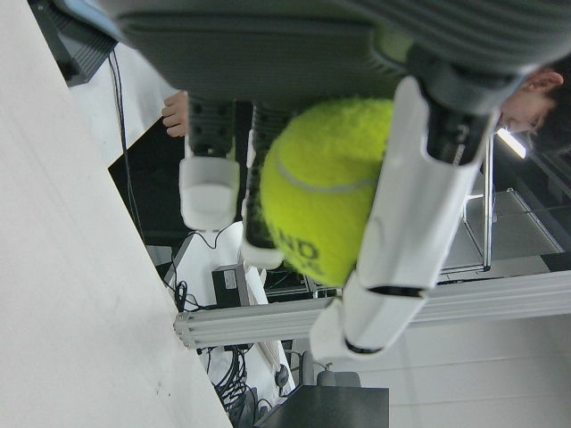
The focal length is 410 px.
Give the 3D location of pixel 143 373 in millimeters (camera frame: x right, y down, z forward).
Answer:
(-212, 238, 609)

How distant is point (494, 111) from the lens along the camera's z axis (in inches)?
2.79

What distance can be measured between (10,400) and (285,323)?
0.389m

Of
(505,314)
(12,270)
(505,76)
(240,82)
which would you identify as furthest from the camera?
(505,314)

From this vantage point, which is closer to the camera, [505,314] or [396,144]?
[396,144]

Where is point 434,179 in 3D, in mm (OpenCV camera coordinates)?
(27, -6, 76)

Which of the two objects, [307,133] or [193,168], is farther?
[193,168]

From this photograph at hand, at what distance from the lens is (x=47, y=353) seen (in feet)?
1.460

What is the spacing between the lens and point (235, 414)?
3.412ft

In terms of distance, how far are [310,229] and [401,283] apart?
0.083 feet

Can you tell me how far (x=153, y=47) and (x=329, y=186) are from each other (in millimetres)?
48

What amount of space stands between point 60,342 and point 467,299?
54.5 centimetres

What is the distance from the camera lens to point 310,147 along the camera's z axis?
0.098 m

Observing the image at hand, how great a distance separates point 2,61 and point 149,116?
0.462m

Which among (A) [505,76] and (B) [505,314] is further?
(B) [505,314]

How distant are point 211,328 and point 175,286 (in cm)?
21.8

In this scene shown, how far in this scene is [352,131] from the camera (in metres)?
0.097

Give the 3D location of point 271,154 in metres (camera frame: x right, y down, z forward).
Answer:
(-0.004, -0.015, 0.106)

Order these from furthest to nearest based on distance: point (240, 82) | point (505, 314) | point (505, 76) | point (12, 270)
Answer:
point (505, 314) → point (12, 270) → point (240, 82) → point (505, 76)

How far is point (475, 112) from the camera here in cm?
7.0

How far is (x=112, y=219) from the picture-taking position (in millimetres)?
593

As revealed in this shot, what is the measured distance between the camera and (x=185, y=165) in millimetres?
135

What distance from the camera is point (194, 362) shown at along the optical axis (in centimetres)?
77.5
